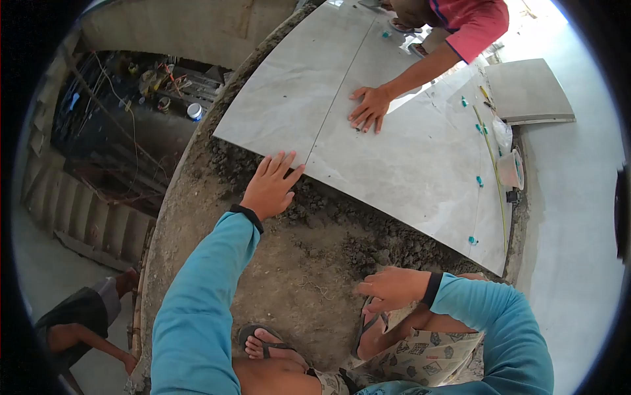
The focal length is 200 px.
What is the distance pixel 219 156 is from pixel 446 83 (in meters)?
1.057

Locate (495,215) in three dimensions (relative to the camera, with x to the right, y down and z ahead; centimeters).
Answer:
(98.6, 1.9, 83.0)

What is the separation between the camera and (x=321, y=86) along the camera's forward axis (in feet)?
1.627

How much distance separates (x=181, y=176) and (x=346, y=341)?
68.7cm

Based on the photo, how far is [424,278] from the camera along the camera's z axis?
301 millimetres

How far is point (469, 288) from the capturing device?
0.865 feet

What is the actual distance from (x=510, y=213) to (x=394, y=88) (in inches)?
46.91

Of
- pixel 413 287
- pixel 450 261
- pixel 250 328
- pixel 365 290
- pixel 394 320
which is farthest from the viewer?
pixel 450 261

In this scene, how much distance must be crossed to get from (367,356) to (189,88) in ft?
14.806

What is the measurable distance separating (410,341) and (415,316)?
0.235 ft

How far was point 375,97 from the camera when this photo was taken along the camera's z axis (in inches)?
20.48

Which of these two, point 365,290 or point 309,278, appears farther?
point 309,278

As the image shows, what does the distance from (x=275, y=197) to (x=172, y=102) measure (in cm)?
401.8

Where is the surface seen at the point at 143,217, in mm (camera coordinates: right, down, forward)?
(-1916, 54, 1553)

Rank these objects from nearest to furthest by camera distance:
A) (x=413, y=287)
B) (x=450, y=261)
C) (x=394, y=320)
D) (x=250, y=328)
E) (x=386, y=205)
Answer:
1. (x=413, y=287)
2. (x=250, y=328)
3. (x=386, y=205)
4. (x=394, y=320)
5. (x=450, y=261)

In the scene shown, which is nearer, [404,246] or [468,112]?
[404,246]

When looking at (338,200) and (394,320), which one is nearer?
(338,200)

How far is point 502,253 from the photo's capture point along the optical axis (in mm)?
883

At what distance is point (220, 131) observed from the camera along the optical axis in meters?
0.405

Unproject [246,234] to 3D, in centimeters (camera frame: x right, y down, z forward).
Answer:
(-12.7, 3.8, 32.8)

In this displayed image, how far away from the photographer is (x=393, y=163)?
1.860ft

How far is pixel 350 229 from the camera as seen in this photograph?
57.9cm

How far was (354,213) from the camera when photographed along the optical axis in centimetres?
56.6
